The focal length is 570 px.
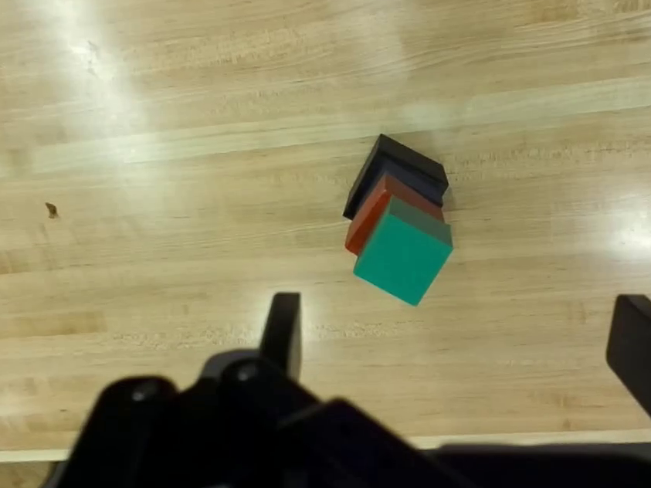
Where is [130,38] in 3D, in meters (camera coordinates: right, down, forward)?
(-0.178, -0.187, 0.530)

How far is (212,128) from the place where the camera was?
1.788 feet

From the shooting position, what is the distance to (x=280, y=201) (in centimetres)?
55.8

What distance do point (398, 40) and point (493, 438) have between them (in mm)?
431

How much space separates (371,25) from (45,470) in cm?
79.9

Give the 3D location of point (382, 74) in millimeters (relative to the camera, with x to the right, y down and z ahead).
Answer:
(51, -151, 504)

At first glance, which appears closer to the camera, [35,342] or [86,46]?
[86,46]

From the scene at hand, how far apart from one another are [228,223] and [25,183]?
213 millimetres

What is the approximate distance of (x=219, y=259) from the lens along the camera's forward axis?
1.937 feet

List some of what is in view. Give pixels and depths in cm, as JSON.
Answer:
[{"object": "table", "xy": [129, 299], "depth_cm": 62.5}, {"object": "black block", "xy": [409, 156], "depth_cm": 48.5}, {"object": "orange block", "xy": [371, 219], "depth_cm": 39.5}, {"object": "green block", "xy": [403, 254], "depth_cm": 37.6}]

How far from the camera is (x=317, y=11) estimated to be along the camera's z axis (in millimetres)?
496

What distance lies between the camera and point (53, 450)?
719mm

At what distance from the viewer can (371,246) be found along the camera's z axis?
377mm

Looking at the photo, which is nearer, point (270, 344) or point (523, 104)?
point (270, 344)

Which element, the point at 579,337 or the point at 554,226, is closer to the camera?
the point at 554,226

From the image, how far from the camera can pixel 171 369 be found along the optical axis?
0.65 meters

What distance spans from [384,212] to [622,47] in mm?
271

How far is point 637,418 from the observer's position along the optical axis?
58.4 cm
